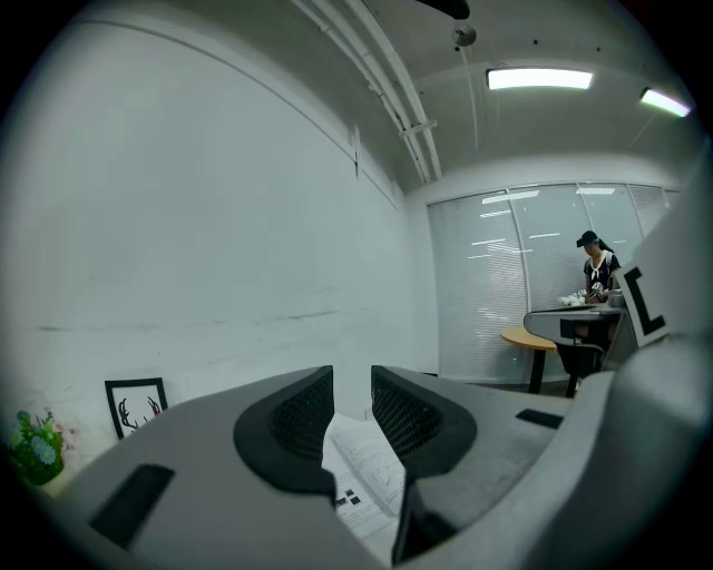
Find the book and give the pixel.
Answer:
[368,473]

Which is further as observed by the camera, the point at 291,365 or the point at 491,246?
the point at 491,246

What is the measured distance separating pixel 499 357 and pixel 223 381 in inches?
99.81

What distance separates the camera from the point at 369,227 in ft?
4.008

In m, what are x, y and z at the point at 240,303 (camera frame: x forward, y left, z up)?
(0.458, 0.353, -0.056)

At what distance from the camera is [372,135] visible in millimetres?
1631

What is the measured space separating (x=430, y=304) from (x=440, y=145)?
99.26 inches

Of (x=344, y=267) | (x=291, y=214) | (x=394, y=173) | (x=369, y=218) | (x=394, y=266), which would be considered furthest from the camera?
(x=394, y=173)

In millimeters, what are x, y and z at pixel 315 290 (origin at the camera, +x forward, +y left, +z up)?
(732, 174, -22)

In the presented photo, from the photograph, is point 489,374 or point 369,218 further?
point 489,374

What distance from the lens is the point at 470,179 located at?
1.858 meters

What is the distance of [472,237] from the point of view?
185.8 centimetres

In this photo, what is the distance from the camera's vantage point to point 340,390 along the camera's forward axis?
792 millimetres

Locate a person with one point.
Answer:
[597,268]

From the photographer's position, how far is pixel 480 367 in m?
1.702

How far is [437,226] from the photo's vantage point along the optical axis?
210.4 centimetres

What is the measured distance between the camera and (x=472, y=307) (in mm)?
1832

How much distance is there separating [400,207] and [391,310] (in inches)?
55.29

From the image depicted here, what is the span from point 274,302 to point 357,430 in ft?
1.593
